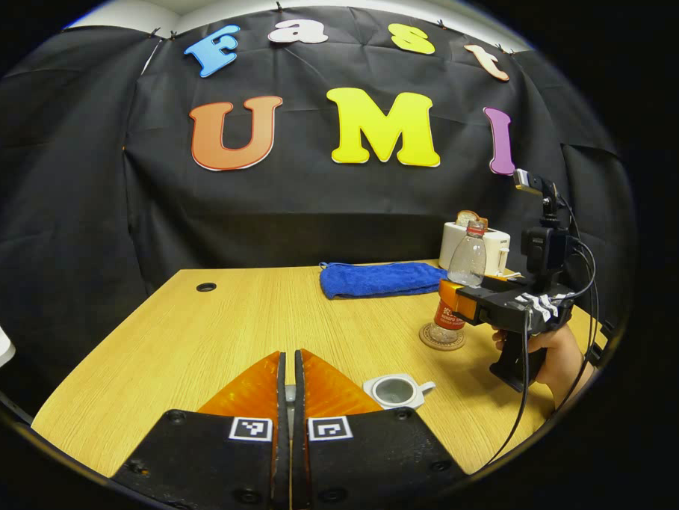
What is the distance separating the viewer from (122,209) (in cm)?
51.9

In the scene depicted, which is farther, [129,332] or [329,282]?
[329,282]

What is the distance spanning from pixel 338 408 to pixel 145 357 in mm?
351

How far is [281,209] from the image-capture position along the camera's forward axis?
640 millimetres

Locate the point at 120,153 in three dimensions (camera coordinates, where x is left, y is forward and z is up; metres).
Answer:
(0.689, 0.463, 0.392)

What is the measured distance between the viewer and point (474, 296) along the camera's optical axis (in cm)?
25.6

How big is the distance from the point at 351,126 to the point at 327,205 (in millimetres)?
279

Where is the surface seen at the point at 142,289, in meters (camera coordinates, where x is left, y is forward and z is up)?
(0.672, 0.612, -0.142)

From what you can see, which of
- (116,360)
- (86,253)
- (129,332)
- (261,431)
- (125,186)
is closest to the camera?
(261,431)

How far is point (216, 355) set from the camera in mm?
295

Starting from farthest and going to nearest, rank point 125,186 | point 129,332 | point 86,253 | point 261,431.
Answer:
point 125,186
point 86,253
point 129,332
point 261,431

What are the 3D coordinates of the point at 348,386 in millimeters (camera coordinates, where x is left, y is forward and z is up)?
(-8, 101, -73)

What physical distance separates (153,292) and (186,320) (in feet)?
1.433

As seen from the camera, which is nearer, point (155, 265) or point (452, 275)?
point (452, 275)

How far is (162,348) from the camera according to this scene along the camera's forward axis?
11.00 inches

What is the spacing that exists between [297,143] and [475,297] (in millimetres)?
613

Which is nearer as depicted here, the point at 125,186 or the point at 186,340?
the point at 186,340

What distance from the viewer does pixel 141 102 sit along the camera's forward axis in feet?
1.454

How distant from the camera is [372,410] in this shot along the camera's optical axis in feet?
0.269

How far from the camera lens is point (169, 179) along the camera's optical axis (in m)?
0.556

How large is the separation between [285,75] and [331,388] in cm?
87.0

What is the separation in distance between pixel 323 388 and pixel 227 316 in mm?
378

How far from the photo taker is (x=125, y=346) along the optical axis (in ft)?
0.822
